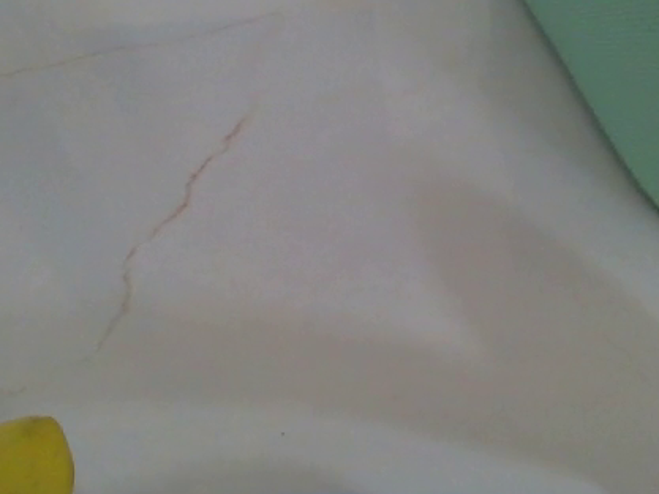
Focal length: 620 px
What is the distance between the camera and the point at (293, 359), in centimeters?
About 16.8 cm.
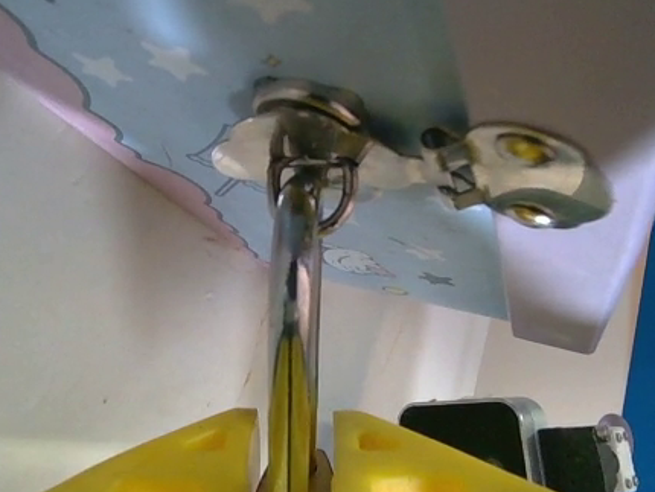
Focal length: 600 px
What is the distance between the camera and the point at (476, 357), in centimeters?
About 53.1 cm.
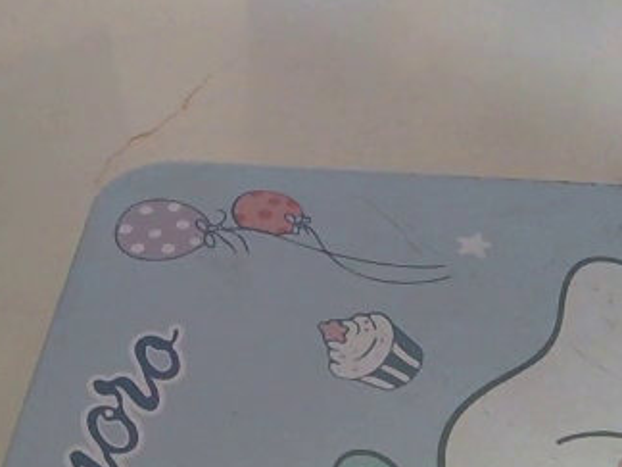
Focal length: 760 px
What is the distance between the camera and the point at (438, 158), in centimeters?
About 26.6 cm.
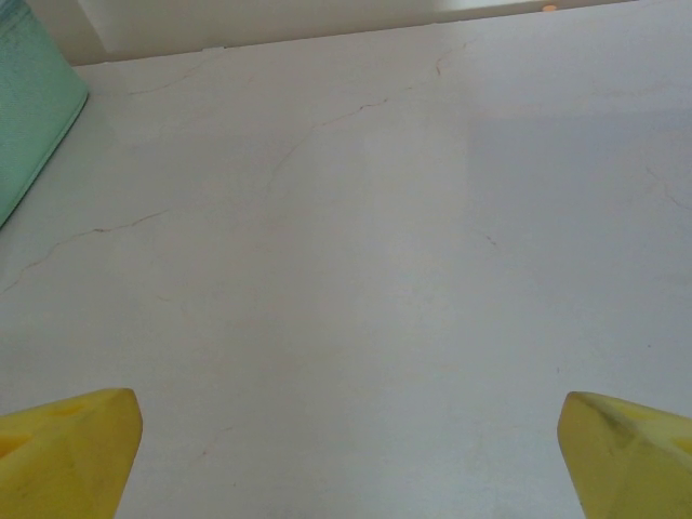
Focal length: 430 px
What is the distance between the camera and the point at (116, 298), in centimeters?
About 22.3 cm.
